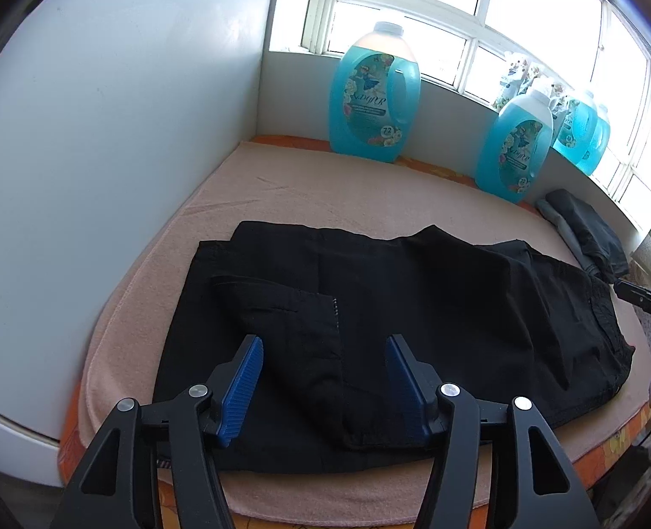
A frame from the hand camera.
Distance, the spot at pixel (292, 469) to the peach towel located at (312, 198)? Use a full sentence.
As the crow flies, the spot at pixel (292, 469) to the peach towel located at (312, 198) is 11.7 in.
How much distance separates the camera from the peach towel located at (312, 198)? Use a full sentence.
By my estimate, the peach towel located at (312, 198) is 13.0 in from the camera.
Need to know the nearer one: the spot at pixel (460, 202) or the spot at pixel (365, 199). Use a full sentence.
Checking the spot at pixel (460, 202) against the spot at pixel (365, 199), the one with less depth is the spot at pixel (365, 199).
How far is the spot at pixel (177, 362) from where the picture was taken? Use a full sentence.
From the lens, the spot at pixel (177, 362) is about 6.0 in away.
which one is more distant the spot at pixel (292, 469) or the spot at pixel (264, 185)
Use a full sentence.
Between the spot at pixel (292, 469) and the spot at pixel (264, 185), the greater distance from the camera belongs to the spot at pixel (264, 185).
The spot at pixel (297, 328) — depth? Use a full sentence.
The spot at pixel (297, 328) sits 7.3 in from the camera.
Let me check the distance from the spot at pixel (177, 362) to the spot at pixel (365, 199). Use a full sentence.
Measured in 3D, the distance from the spot at pixel (177, 362) to the spot at pixel (365, 199) is 11.7 in.
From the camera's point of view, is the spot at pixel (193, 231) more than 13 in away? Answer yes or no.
no
